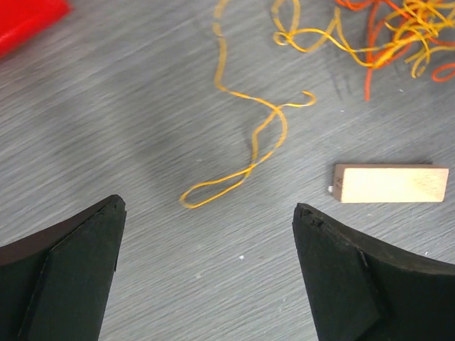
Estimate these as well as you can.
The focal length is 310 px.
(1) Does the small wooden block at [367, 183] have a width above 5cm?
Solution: no
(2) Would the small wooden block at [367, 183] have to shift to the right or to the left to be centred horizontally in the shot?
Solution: left
